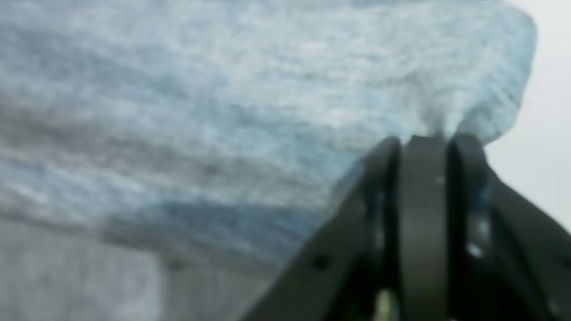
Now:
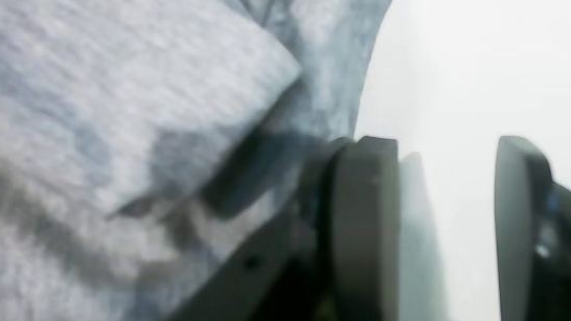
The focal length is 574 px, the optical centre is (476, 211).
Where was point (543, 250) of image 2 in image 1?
on the gripper
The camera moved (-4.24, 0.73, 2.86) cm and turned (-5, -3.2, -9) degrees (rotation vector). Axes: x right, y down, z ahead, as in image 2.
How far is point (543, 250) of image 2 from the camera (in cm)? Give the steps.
Match in image 1: it moves with the camera, so can't triangulate
Estimated depth ≈ 8.8 cm
